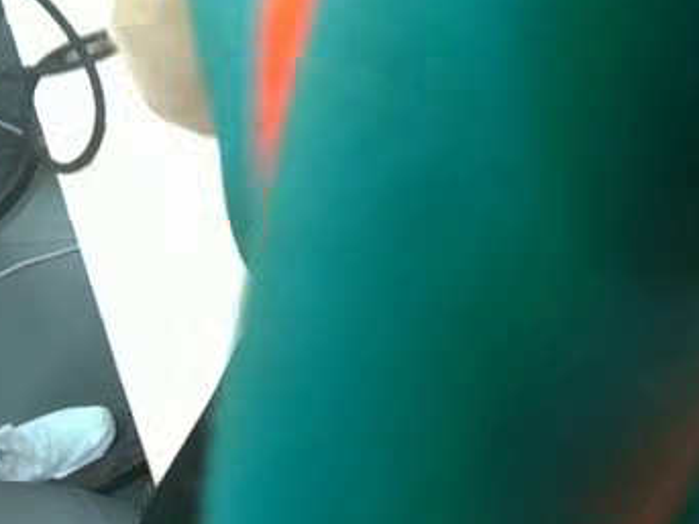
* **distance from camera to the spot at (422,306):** 0.067 m
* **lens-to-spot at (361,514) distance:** 0.067 m
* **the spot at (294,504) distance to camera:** 0.069 m
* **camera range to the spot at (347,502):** 0.067 m
